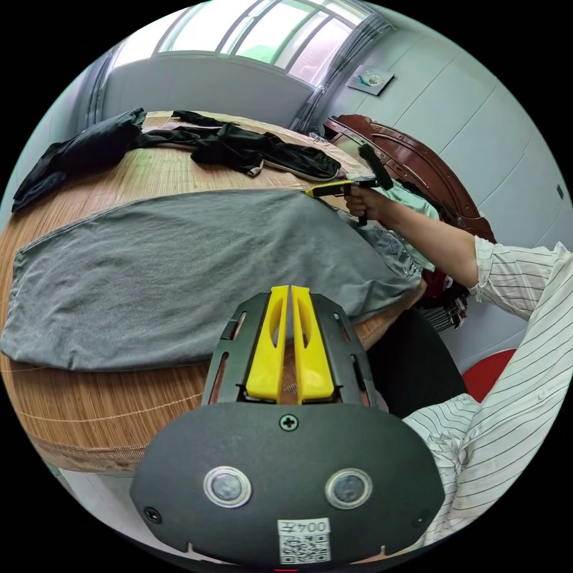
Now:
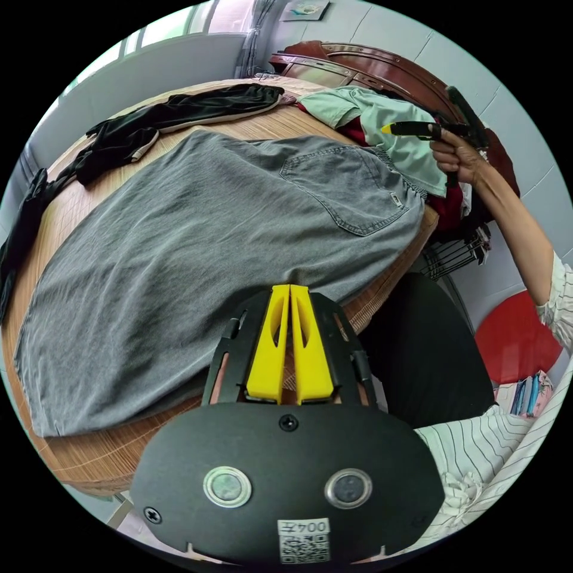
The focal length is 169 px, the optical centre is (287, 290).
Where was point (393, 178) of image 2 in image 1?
[404, 256]
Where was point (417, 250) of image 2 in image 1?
[412, 301]
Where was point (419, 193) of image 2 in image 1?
[418, 268]
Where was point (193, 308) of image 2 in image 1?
[325, 289]
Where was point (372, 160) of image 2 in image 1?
[395, 242]
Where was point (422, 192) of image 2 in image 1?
[420, 268]
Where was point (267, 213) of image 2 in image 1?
[350, 258]
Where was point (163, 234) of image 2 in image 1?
[299, 243]
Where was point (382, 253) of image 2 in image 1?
[399, 293]
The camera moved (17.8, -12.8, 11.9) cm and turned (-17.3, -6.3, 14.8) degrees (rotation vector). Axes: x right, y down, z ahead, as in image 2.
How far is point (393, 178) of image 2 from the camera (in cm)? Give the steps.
Same point in image 1: (404, 256)
Lens distortion: too large to triangulate
Depth ≈ 29.3 cm
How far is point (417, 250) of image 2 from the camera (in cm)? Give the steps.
Same point in image 1: (412, 301)
Lens distortion: too large to triangulate
Depth ≈ 28.0 cm
